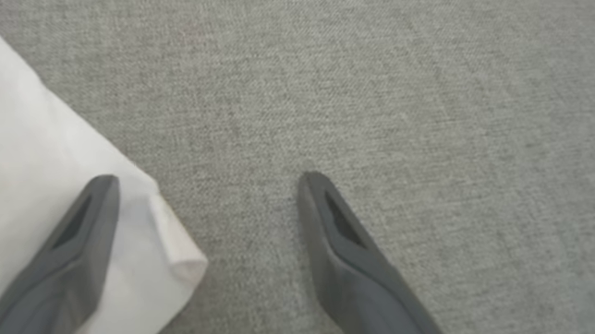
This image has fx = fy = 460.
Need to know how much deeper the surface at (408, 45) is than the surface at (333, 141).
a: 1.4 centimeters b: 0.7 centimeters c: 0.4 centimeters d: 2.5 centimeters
d

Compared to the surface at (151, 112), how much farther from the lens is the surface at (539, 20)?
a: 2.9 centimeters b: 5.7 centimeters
b

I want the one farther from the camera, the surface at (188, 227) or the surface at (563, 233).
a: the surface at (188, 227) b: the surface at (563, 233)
b

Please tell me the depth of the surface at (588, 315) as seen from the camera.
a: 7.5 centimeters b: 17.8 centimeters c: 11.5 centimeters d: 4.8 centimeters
c

